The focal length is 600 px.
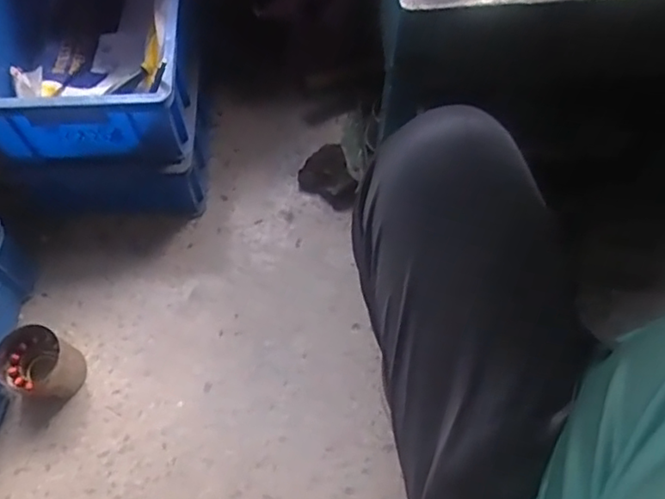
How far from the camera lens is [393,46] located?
0.68m

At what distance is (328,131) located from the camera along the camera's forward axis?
110.5 centimetres

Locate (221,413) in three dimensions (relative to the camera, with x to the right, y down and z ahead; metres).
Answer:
(-0.162, 0.239, 0.865)

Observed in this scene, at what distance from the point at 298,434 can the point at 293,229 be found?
33.6 centimetres

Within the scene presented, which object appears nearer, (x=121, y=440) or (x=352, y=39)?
(x=121, y=440)

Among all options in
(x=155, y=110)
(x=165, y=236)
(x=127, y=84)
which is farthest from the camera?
(x=165, y=236)

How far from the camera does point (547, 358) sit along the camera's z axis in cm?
50.0

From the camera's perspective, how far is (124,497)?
0.82 metres

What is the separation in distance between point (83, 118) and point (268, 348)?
16.84 inches

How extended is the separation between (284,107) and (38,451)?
0.70 metres

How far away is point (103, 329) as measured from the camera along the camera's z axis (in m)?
0.92

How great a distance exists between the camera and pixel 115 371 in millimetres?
897

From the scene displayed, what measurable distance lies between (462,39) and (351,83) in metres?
0.46

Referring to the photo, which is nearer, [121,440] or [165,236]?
[121,440]

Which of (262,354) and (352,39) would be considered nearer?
(262,354)

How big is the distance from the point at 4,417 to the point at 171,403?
244 millimetres

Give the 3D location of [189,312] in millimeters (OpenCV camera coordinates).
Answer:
(-227, 100, 940)

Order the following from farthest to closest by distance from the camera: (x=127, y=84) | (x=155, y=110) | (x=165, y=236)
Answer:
(x=165, y=236) > (x=127, y=84) > (x=155, y=110)

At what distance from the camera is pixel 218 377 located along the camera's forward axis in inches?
35.30

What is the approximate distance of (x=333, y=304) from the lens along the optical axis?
95.1 centimetres

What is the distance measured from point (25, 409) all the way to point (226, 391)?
11.54 inches

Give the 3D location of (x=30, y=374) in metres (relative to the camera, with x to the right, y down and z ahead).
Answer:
(-0.445, 0.184, 0.869)

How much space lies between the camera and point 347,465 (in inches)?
33.21
